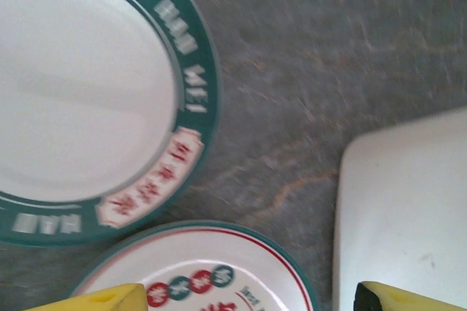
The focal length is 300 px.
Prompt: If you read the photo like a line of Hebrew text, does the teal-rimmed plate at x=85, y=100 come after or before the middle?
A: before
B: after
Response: B

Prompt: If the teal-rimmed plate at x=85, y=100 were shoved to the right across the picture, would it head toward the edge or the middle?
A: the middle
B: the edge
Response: A

